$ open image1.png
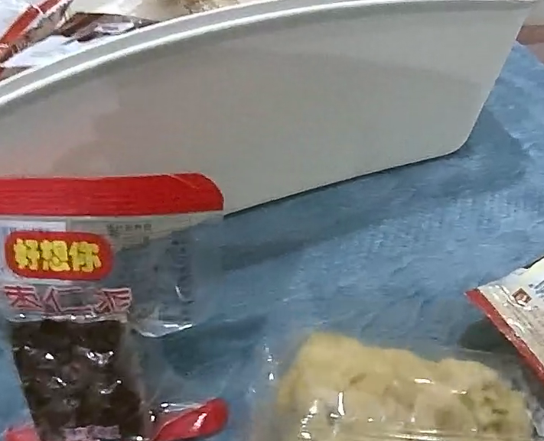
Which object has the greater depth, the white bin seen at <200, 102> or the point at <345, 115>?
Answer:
point at <345, 115>
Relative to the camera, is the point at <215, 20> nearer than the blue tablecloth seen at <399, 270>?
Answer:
Yes
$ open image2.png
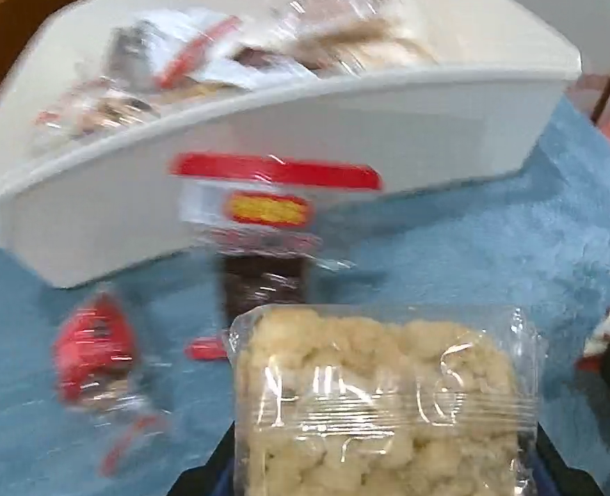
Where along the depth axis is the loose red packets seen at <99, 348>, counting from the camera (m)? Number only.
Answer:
0.162
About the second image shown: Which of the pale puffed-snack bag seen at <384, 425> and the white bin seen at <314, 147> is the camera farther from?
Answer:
white bin
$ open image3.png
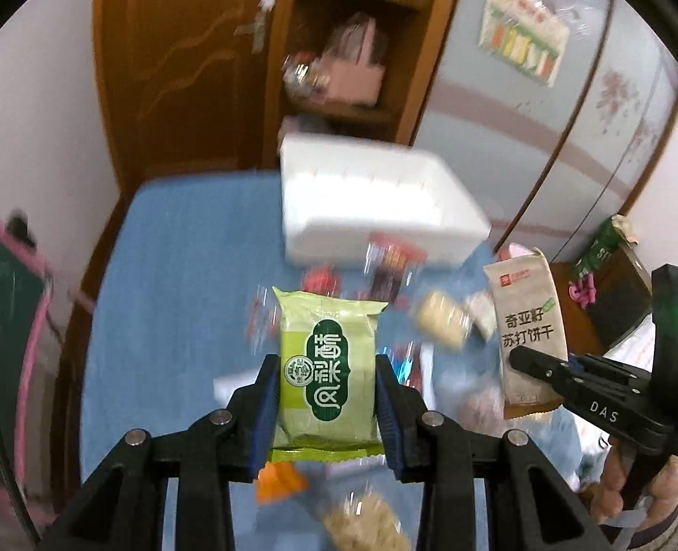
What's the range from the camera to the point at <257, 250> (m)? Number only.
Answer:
0.410
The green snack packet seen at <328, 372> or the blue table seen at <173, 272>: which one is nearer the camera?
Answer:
green snack packet
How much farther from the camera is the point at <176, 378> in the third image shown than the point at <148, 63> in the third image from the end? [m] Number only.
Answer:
0.157
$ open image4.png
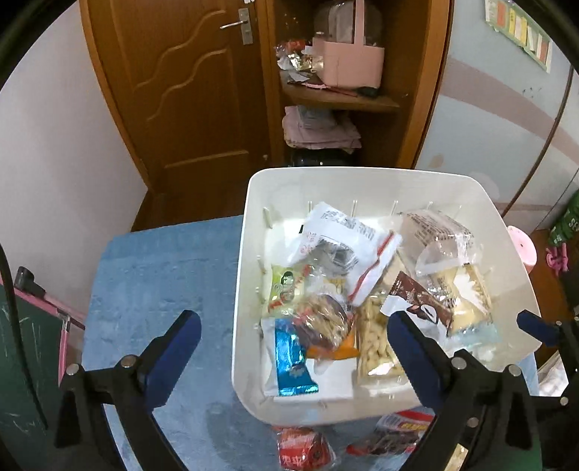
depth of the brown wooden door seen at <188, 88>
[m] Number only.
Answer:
0.884
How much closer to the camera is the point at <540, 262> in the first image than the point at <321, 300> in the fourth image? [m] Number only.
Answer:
0.055
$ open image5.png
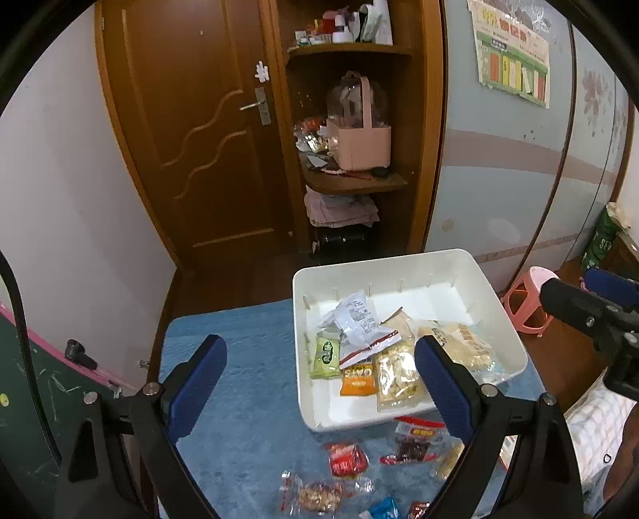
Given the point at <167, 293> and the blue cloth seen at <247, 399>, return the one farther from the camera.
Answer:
point at <167, 293>
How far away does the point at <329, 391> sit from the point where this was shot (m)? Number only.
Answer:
0.331
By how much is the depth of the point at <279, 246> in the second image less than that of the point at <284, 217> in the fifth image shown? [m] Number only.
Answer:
1.214
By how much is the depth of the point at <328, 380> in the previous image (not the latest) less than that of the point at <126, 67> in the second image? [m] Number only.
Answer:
0.046
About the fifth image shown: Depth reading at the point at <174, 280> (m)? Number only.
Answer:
1.400
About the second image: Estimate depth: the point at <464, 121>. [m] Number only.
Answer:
0.191
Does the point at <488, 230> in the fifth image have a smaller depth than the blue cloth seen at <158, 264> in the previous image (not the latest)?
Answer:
No
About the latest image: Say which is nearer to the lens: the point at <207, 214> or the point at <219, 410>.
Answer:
point at <219, 410>
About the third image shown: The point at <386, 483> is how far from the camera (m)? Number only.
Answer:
0.240
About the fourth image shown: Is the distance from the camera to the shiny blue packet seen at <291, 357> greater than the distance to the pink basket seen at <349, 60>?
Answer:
No
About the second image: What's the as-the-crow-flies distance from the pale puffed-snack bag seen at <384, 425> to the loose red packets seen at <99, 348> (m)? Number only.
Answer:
0.127
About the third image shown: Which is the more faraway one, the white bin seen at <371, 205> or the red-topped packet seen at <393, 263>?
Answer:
white bin
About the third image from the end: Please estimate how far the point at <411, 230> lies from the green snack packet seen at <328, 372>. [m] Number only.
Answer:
0.308
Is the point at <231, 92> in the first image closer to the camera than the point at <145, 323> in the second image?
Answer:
Yes
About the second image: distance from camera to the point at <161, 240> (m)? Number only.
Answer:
0.207
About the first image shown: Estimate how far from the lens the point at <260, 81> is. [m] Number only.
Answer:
0.129
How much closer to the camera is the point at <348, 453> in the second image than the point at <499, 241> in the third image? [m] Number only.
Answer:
1.292
